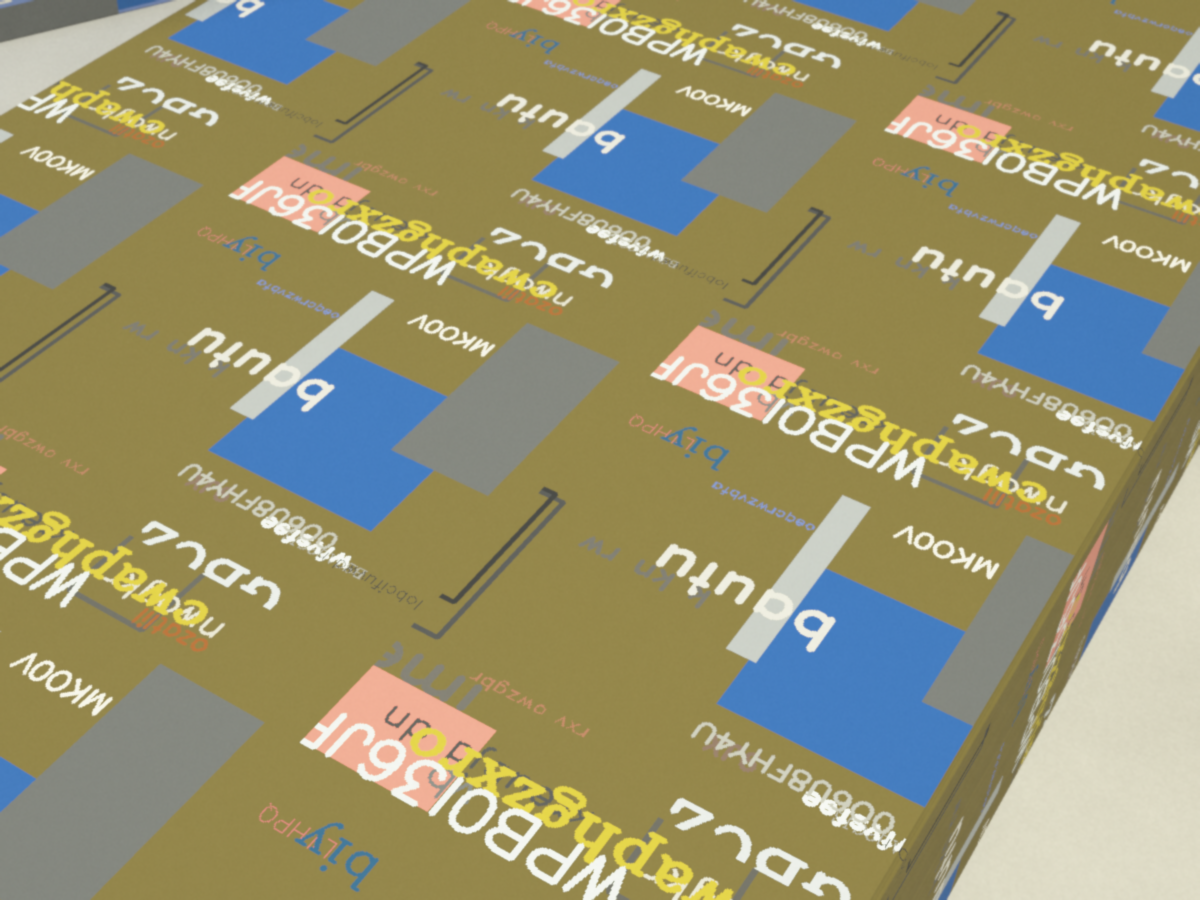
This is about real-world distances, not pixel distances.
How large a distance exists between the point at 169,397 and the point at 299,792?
0.227 ft

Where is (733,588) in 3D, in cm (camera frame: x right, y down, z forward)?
(1.6, 1.7, 21.4)

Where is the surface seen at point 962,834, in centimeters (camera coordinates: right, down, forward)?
(4.7, 5.0, 22.6)

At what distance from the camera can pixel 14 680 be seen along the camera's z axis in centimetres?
19.9

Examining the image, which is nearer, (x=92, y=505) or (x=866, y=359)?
(x=92, y=505)

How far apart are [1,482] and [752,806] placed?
0.343ft

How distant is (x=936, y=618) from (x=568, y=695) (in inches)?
1.82

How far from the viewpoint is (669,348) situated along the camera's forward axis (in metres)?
0.247

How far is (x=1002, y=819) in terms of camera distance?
252 mm

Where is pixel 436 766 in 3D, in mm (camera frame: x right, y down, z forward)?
(-18, 35, 192)

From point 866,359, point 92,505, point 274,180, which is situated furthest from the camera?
point 274,180

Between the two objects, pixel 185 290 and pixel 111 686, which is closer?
pixel 111 686

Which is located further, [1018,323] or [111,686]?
[1018,323]

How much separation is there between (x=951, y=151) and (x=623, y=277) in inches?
2.58

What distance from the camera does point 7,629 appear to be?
8.07 inches

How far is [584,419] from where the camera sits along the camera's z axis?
235 millimetres

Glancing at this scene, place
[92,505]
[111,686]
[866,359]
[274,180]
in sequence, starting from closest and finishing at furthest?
[111,686] < [92,505] < [866,359] < [274,180]

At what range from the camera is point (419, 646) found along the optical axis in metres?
0.205

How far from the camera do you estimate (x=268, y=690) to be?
200mm

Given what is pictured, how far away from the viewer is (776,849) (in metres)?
0.186

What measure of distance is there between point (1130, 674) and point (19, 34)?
283 mm

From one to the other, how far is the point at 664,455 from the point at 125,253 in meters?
0.089

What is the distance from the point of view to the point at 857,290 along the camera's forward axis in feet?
0.849
